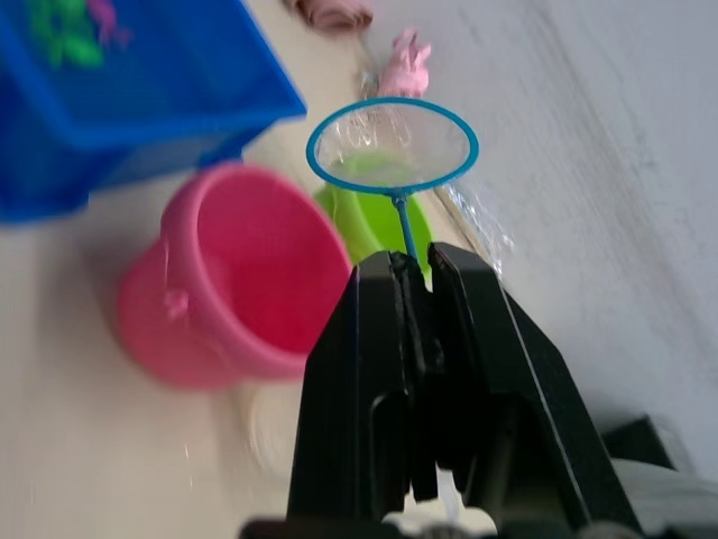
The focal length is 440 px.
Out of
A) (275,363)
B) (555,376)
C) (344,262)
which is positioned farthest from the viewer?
(344,262)

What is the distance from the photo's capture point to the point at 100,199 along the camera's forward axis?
0.26m

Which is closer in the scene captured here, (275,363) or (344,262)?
(275,363)

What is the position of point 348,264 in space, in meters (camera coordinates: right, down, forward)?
(-0.006, -0.001, 0.261)

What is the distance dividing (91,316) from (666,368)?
86.6 centimetres

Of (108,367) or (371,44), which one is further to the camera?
(371,44)

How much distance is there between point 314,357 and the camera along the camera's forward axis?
0.07 m

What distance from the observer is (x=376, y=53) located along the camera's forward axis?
28.28 inches

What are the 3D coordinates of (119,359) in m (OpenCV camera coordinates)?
(-0.128, 0.050, 0.234)

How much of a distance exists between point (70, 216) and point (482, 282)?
0.821 feet

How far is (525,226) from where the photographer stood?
0.75m

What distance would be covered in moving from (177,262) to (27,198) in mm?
94

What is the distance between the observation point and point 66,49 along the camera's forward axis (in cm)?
26.4

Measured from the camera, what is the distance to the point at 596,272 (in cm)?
73.9

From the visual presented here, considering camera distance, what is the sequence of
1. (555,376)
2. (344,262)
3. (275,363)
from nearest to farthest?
1. (555,376)
2. (275,363)
3. (344,262)

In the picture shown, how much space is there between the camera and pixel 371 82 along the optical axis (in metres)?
0.70

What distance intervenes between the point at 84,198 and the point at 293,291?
0.12 meters

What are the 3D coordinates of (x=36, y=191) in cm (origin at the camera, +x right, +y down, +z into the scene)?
(-15.2, -3.5, 20.5)

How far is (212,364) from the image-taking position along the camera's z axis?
0.19 meters

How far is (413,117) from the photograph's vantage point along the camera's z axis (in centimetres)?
21.8

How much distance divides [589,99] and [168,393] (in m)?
0.68

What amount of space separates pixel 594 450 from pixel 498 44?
0.73 meters

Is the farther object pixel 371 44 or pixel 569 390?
pixel 371 44
